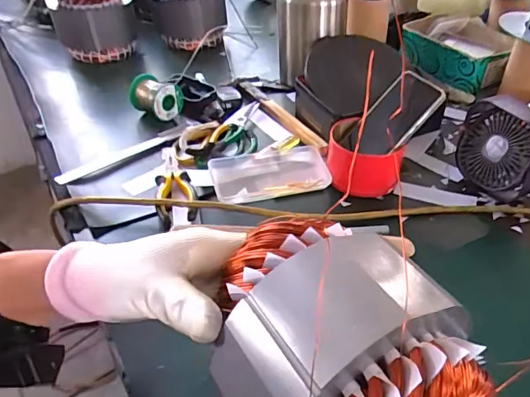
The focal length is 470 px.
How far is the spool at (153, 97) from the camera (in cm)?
76.1
